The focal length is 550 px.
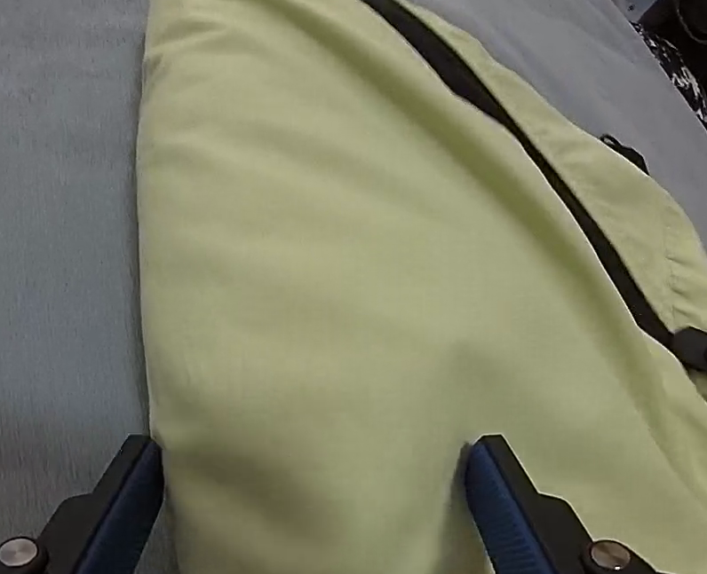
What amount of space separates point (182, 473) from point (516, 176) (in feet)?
0.421

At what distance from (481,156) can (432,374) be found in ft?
0.253

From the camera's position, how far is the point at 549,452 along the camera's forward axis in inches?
5.34

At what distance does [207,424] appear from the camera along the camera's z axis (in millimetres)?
101

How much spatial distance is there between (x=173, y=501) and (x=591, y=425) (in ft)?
0.382

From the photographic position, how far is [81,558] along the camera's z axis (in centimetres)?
6.5

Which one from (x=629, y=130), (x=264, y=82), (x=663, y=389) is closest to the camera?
(x=264, y=82)

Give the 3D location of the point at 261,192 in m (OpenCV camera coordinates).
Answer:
(-0.022, -0.023, 0.128)

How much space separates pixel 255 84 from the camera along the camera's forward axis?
14.6 cm

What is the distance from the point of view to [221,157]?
0.433 ft

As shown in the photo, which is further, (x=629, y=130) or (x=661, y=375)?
(x=629, y=130)

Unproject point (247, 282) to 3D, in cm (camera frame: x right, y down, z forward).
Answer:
(-2.3, -0.1, 11.5)

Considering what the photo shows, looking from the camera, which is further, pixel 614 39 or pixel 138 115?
pixel 614 39

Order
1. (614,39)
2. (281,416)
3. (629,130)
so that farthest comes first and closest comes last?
(614,39), (629,130), (281,416)

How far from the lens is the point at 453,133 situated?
6.41 inches

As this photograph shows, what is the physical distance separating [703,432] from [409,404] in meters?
0.137

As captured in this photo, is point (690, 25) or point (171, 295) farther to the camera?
point (690, 25)

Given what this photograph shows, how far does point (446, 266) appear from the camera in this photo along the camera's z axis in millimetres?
139

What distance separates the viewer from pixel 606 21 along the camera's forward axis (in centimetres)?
53.9

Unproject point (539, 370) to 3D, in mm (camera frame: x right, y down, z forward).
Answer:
(51, 22, 142)

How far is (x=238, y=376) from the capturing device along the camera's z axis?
0.341 ft

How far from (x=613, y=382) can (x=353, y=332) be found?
9.7 cm

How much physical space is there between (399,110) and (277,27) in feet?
0.156
